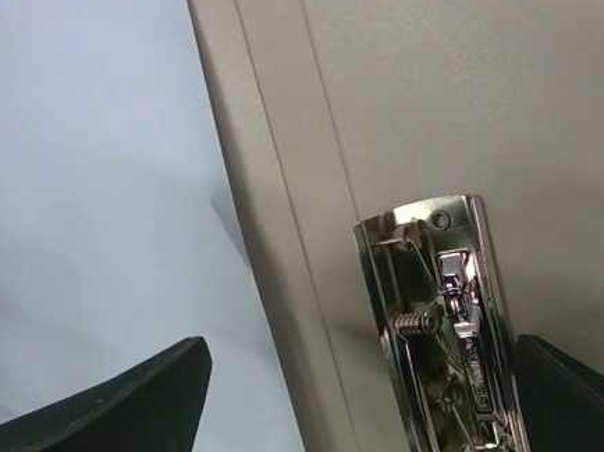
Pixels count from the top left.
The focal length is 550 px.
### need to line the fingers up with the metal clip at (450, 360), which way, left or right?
right

